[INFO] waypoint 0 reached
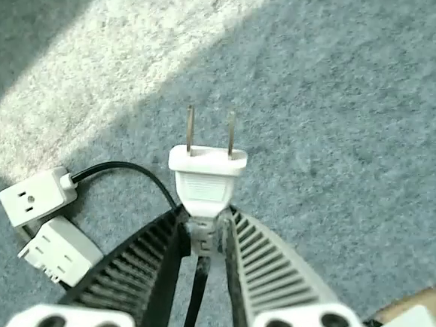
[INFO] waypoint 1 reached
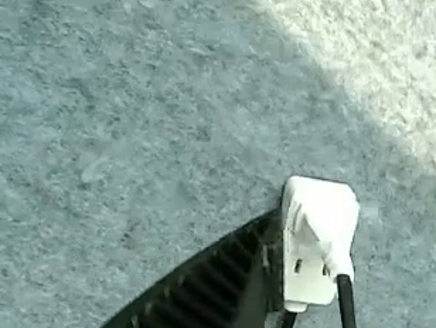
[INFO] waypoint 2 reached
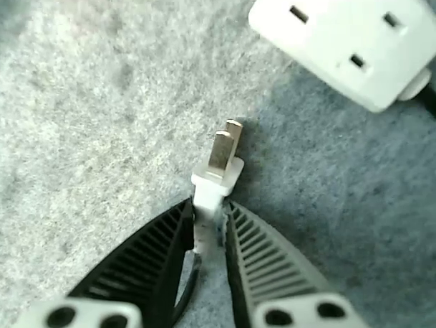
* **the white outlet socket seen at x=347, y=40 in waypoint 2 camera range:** 88 mm
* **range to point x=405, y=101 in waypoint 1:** 264 mm
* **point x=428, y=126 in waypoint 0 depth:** 185 mm
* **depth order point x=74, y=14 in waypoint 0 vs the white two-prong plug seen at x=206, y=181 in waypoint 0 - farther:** Point x=74, y=14 in waypoint 0
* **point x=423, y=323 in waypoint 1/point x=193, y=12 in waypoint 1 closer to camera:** Point x=193, y=12 in waypoint 1
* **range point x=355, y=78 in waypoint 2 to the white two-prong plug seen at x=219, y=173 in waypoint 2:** 53 mm
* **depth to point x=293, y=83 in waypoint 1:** 258 mm
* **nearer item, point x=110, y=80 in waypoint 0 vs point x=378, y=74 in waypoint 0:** Point x=378, y=74 in waypoint 0
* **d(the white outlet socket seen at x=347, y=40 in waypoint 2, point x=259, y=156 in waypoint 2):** 49 mm
